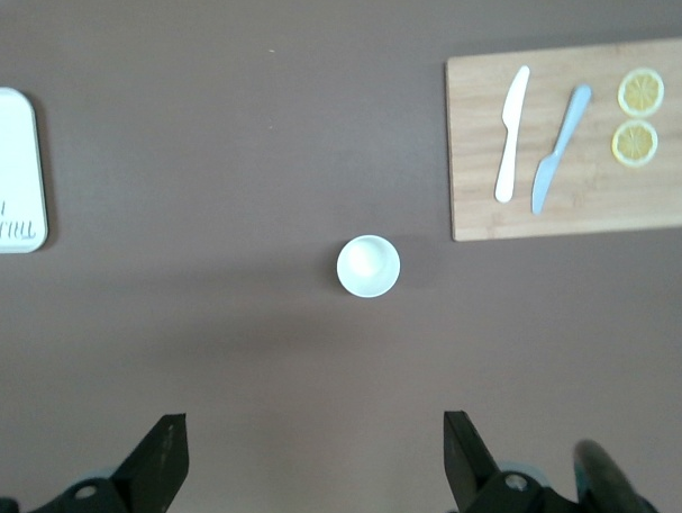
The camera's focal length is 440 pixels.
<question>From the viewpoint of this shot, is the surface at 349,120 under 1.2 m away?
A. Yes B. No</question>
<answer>A</answer>
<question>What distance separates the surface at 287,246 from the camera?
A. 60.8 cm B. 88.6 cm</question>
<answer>A</answer>
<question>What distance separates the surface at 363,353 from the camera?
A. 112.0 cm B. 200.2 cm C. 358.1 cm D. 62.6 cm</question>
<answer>D</answer>
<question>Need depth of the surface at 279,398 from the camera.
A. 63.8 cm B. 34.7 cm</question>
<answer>A</answer>
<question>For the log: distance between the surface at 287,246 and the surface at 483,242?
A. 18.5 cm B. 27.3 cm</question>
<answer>B</answer>
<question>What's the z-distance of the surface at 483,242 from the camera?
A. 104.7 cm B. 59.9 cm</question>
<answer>B</answer>
